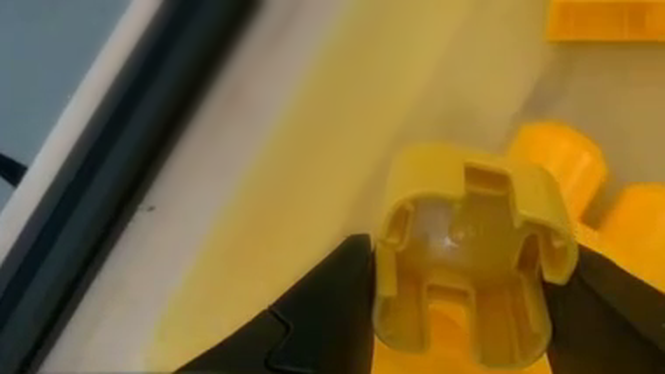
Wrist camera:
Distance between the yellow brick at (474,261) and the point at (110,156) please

14 cm

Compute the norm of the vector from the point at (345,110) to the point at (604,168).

8 cm

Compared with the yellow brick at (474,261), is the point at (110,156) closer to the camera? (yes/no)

no

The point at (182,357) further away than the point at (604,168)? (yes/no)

yes

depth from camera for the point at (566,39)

16 cm

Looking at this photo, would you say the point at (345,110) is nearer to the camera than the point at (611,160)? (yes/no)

no

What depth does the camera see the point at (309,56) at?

19 cm

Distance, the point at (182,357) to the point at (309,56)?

11 cm

